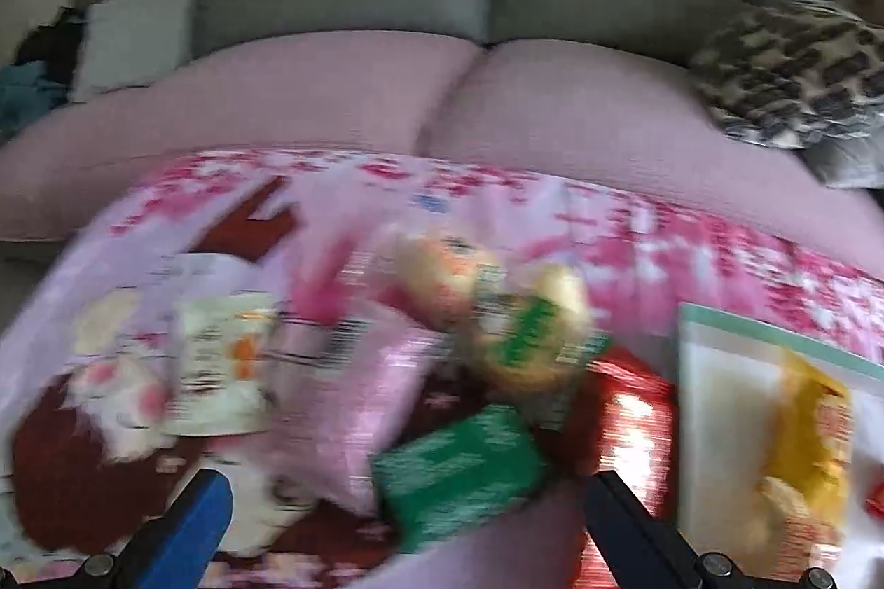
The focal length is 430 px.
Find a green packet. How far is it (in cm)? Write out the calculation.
Position in the image: (454, 481)
Endpoints: (382, 511), (535, 441)
Span in pixels = sqrt((535 - 382)**2 + (511 - 441)**2) = 168 px
Actual span ~ 7.2 cm
Depth = focal length * actual span / span in pixels = 430 * 7.2 / 168 = 18.4 cm
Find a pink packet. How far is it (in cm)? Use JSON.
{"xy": [364, 403], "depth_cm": 18.8}
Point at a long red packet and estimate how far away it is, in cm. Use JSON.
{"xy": [644, 443], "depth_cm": 16.5}
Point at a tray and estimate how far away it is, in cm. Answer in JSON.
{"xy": [728, 375], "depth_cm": 20.8}
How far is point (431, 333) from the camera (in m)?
0.213
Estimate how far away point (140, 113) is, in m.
0.589
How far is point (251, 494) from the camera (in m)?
0.199
